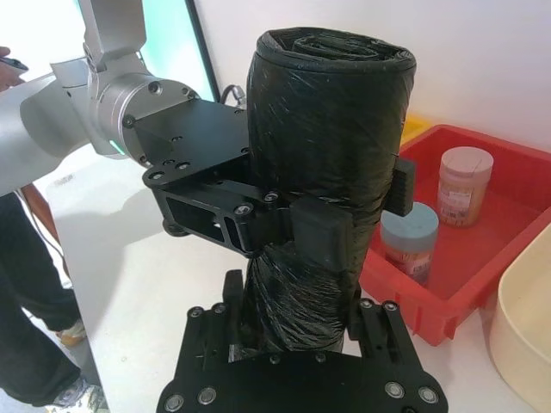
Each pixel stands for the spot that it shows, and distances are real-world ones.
Between point (482,388) and point (510,322), the distance is 3 in.
Of point (482,388) and point (114,357), the lower depth value goes to point (482,388).
Point (42,21) lies at roughly 36 in from the camera.
Seen from the camera, point (142,264) lies at a depth of 18 in.
From the viewpoint of this photo, point (232,186) is 5 in away.
